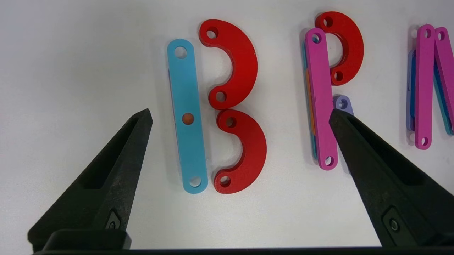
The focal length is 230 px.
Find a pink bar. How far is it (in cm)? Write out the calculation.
Location: (316, 48)
Edge pixels: (314, 28), (329, 169)
Span in pixels = √((329 − 314)² + (169 − 28)²) = 142 px
Physical span ≈ 13.0 cm
Depth = focal length × physical span / span in pixels = 230 × 13.0 / 142 = 21.1 cm
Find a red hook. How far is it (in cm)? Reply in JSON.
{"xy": [231, 40], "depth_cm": 18.6}
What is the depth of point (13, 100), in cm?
15.7
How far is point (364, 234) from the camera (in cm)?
24.4
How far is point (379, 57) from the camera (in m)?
0.236
